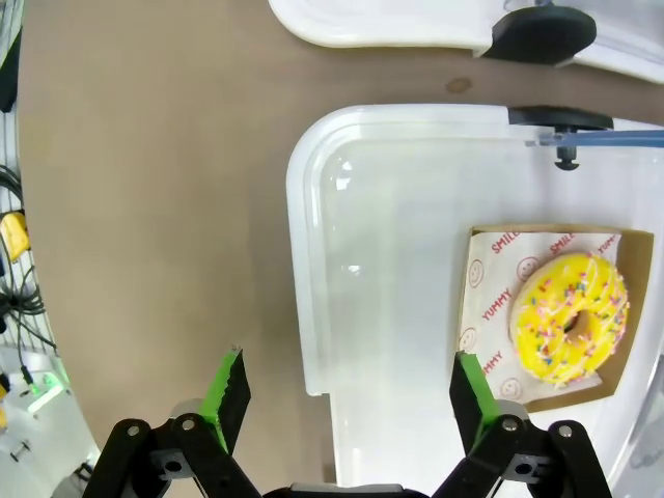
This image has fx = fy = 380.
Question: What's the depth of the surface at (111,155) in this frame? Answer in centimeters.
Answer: 23.4 cm

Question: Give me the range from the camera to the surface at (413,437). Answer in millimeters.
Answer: 270 mm

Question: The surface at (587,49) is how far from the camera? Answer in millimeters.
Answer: 168 mm

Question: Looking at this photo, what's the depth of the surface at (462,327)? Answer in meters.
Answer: 0.227 m

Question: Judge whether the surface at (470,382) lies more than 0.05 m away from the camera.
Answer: yes

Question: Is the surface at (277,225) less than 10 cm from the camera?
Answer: no

